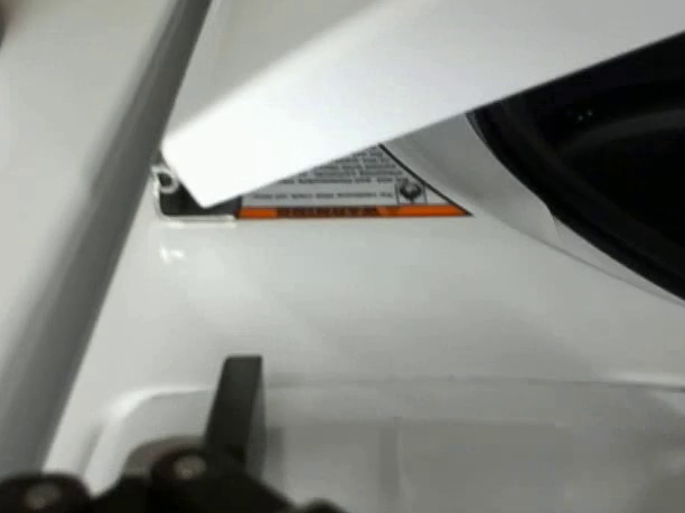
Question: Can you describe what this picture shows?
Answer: A close-up of a glossy white surface with a partly covered printed label, a dark curved opening at the right, and black gripper parts at the bottom.

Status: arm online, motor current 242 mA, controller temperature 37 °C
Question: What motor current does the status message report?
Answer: 242 mA

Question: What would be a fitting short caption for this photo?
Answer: Close-up of a white appliance

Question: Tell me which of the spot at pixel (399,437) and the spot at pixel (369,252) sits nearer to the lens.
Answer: The closer one is the spot at pixel (399,437).

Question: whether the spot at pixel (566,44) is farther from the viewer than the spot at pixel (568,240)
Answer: no

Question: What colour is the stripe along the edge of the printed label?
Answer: Orange

